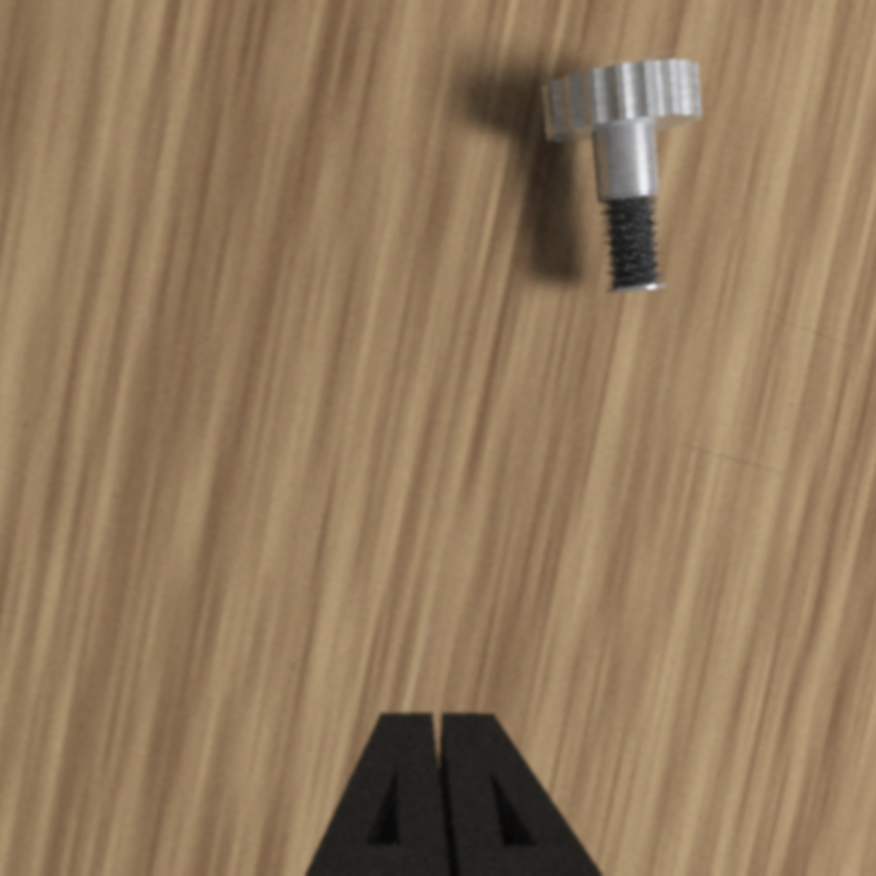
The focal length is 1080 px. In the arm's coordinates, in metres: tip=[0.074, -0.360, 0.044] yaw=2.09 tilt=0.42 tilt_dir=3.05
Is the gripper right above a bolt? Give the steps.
Bolt: pixel (625, 148)
Spot straight below the gripper: (242, 511)
Gap right in the image ≈ 0.068 m
Gap up in the image ≈ 0.069 m
Image right, in the arm's axes = (cos(yaw), sin(yaw)) = (cos(2.09), sin(2.09)) = (-0.496, 0.868)
Image up, in the arm's axes = (-sin(yaw), cos(yaw)) = (-0.868, -0.496)
Move = gap right × image right + gap up × image up = 0.068 × (-0.496, 0.868) + 0.069 × (-0.868, -0.496) = (-0.094, 0.025) m
Target = tip + move = (0.074, -0.360) + (-0.094, 0.025) = (-0.020, -0.335) m
Length of the move = √((-0.094)² + 0.025²) = 0.097 m
Lined up (within 0.02 m)? 0.097 ≥ 0.02, so no
